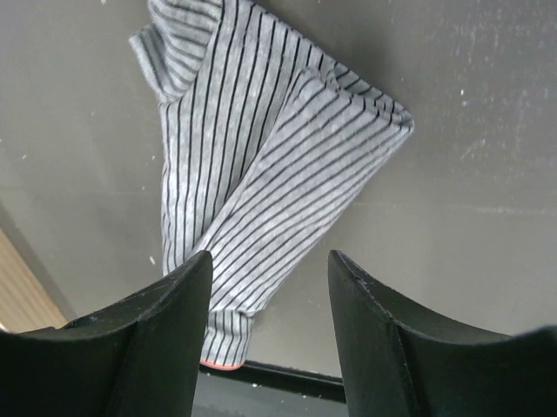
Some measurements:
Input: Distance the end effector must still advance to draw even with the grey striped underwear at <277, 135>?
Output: Around 58 mm to go.
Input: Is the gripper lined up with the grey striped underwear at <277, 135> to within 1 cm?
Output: nope
